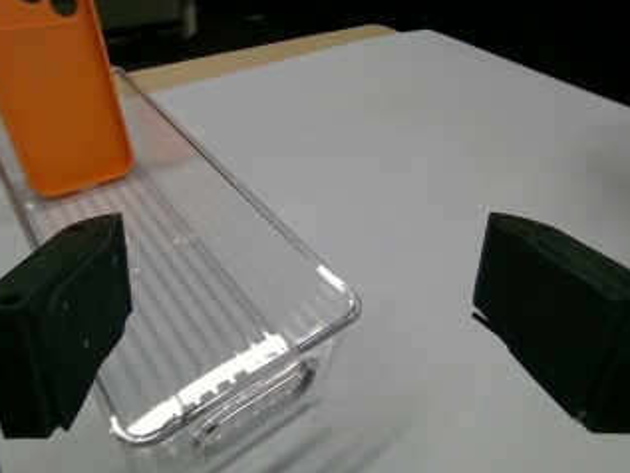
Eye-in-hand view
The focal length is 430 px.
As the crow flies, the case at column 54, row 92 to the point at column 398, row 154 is twenty-eight centimetres.
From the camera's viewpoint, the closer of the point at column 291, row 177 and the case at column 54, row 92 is the case at column 54, row 92.
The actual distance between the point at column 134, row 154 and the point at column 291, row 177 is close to thirteen centimetres.
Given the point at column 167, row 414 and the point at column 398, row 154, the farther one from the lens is the point at column 398, row 154.
